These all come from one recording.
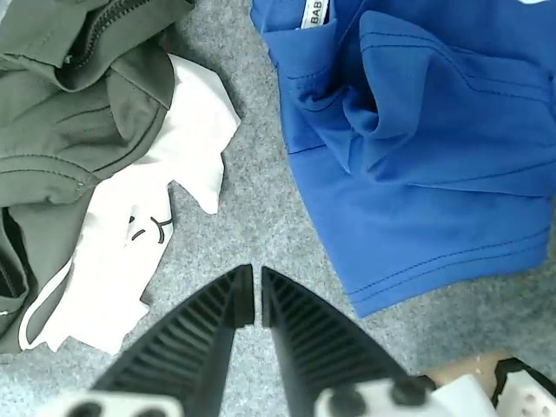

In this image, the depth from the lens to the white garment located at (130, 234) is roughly 22.8 cm.
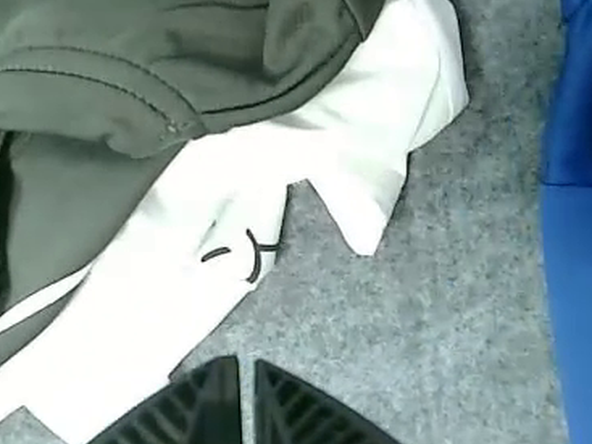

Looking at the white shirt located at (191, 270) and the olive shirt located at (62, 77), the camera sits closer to the olive shirt.
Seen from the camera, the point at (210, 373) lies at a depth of 12.6 cm.
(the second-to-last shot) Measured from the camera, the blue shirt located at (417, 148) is 19.6 cm away.
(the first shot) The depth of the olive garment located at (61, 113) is 18.8 cm.
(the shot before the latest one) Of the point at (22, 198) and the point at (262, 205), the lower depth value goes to the point at (22, 198).
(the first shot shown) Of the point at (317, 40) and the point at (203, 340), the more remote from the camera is the point at (317, 40).
